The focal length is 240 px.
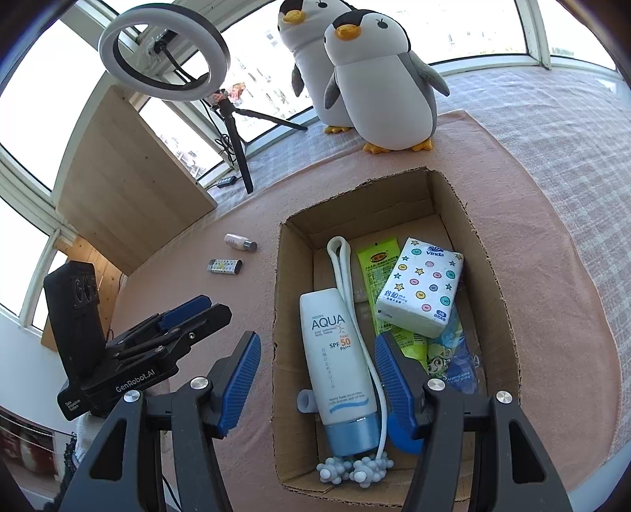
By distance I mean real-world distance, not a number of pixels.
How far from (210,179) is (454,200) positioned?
618mm

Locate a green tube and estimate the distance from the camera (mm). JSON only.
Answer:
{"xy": [375, 260], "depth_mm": 237}

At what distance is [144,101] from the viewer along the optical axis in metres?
0.350

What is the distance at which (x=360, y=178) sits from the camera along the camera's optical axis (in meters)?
0.321

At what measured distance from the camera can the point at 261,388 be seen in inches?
9.99

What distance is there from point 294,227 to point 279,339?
0.124 m

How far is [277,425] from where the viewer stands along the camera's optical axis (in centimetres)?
16.0

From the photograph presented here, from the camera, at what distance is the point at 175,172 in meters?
0.437

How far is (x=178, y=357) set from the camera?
0.459 ft

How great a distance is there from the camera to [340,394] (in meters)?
0.168

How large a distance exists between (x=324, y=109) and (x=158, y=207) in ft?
1.488

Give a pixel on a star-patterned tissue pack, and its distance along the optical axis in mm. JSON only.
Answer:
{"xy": [420, 286], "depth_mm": 167}

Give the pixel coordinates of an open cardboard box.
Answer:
(487, 252)

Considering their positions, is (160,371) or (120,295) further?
(120,295)

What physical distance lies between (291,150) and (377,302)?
41.8 centimetres

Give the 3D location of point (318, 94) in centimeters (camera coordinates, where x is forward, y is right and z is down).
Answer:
(34.0, 0.4, -31.2)

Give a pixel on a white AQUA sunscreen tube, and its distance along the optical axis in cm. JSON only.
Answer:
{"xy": [339, 362], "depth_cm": 18.0}

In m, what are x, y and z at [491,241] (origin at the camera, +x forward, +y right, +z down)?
(0.196, 0.174, -0.032)

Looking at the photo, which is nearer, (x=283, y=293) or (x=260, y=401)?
(x=283, y=293)

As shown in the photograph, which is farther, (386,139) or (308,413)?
(386,139)

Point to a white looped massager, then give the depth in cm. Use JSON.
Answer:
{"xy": [341, 268], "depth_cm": 24.6}

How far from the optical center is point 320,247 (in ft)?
0.951
